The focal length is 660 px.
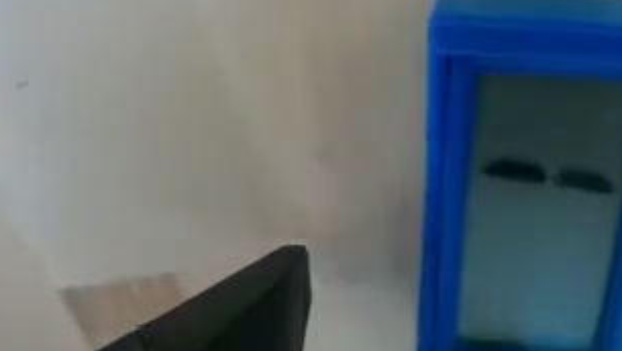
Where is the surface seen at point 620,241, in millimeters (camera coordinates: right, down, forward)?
(48, 11, 97)

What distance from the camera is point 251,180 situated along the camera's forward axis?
117 mm

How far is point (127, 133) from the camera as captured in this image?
0.387ft

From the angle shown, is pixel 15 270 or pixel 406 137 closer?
pixel 406 137

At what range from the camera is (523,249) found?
0.102m

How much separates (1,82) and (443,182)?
75 mm

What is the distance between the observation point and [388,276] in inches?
4.79

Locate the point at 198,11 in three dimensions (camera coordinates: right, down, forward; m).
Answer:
(-0.016, -0.025, 0.104)

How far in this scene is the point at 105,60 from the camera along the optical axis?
0.112 meters

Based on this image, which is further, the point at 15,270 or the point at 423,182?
the point at 15,270

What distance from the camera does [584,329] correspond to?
0.354 feet

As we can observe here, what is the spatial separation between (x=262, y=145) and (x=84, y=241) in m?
0.042

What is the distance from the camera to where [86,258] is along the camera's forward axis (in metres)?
0.134

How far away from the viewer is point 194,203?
0.122m

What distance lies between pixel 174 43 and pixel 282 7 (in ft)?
0.061

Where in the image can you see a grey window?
[555,192]

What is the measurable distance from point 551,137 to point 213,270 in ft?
0.225

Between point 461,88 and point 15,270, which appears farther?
point 15,270
